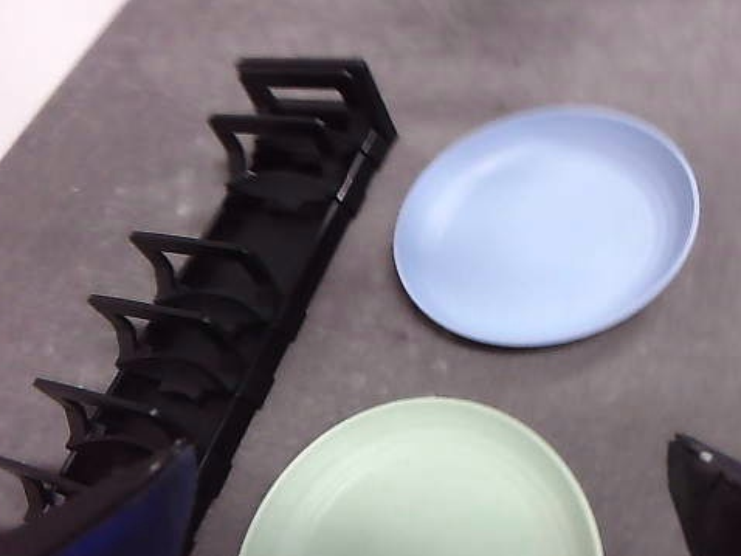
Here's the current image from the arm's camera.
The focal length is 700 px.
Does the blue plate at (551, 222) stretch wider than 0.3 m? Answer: no
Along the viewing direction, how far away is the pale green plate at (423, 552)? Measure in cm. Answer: approximately 39.1 cm
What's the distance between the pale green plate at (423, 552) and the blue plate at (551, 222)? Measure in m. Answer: approximately 0.236 m
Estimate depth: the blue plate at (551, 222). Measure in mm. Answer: approximately 487 mm
